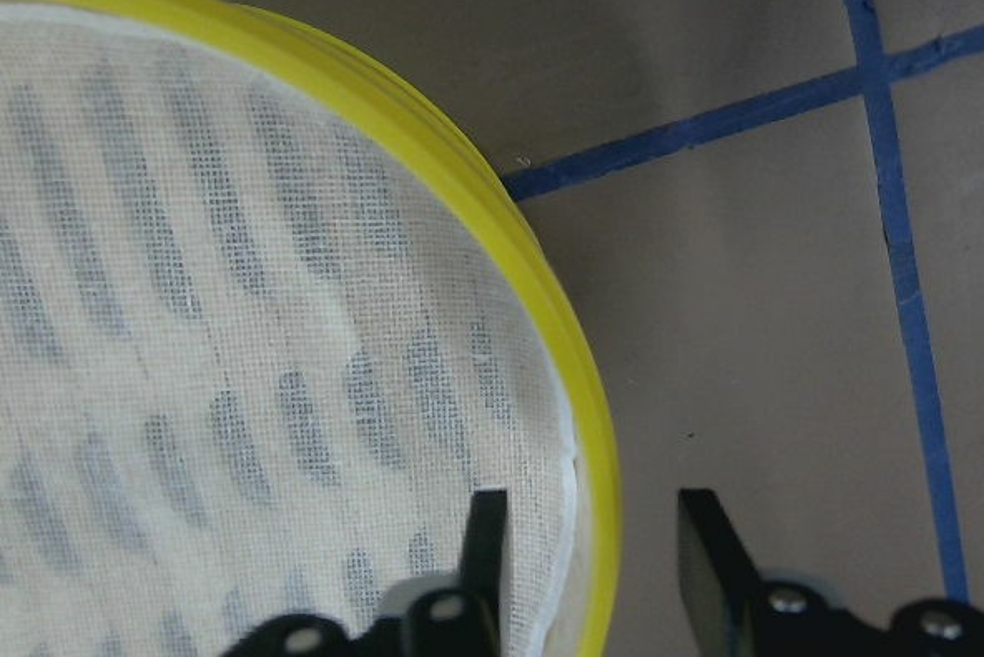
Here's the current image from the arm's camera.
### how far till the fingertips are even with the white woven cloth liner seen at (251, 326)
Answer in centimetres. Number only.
1.5

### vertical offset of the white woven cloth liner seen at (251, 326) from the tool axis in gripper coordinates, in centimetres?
up: 4.1

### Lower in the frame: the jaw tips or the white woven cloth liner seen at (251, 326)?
the jaw tips

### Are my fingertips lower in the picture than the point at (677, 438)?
yes

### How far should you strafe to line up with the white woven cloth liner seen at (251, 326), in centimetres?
left: 7.4

